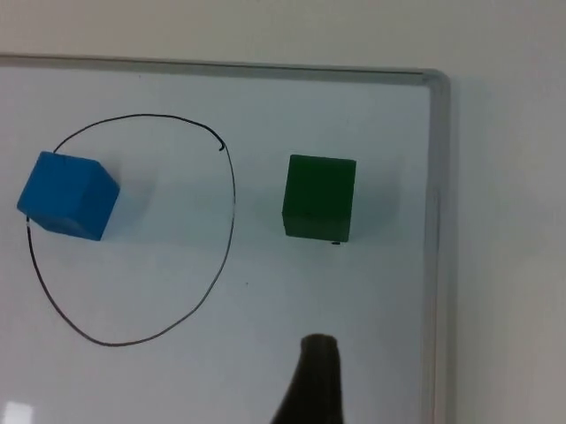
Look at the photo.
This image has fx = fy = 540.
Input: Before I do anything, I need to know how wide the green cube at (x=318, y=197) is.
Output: 4.8 cm
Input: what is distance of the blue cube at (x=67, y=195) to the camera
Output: 40.4 cm
